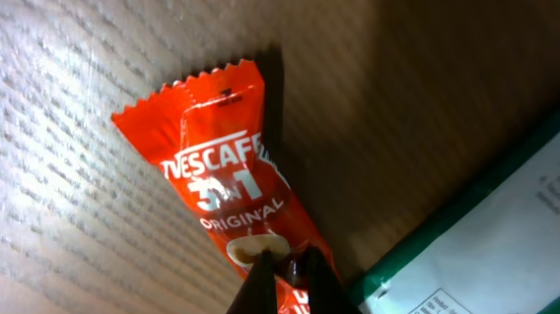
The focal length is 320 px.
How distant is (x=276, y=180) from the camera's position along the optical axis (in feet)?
0.265

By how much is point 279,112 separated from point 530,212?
8.5 cm

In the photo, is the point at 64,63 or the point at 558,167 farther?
the point at 558,167

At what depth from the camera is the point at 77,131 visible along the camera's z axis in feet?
0.262

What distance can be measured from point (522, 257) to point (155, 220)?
0.387 ft

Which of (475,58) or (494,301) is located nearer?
(475,58)

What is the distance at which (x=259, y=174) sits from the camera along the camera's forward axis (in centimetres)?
7.7

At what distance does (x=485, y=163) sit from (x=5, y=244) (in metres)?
0.147

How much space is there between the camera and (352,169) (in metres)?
0.096

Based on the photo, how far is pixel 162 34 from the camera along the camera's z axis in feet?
0.241

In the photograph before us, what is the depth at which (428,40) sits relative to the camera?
0.273ft

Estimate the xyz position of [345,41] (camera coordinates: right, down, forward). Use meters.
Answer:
(0.016, -0.029, 0.080)

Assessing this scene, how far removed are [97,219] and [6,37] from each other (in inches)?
1.93

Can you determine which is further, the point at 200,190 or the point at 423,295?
the point at 423,295

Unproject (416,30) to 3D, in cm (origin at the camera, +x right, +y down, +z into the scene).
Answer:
(3.5, -3.3, 8.2)

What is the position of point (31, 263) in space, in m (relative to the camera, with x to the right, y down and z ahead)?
(-0.073, 0.031, 0.094)

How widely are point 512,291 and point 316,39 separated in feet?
0.350

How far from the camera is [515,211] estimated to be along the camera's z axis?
9.9cm

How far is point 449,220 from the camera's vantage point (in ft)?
0.339

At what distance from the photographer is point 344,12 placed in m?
0.077

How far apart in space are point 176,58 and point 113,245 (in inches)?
2.33
